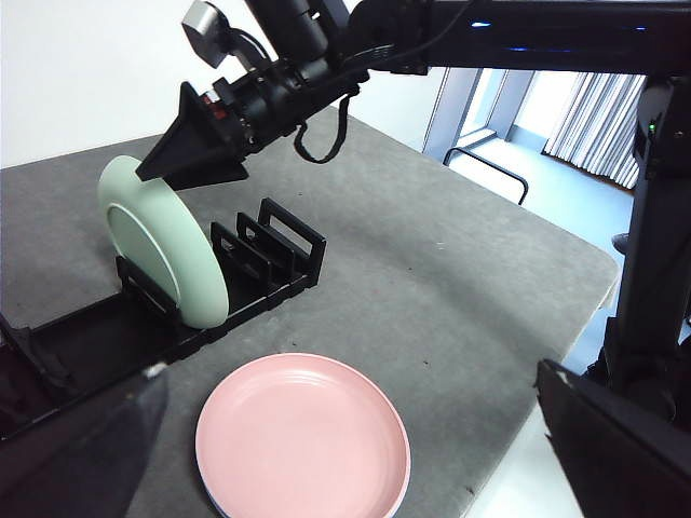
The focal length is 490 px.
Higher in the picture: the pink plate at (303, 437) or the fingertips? The fingertips
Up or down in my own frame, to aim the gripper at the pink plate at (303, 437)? Down
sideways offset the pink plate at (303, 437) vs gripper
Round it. Left: 5 cm
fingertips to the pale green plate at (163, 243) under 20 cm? No
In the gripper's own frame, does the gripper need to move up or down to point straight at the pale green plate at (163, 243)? Down
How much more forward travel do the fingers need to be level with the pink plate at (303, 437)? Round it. ~30 cm
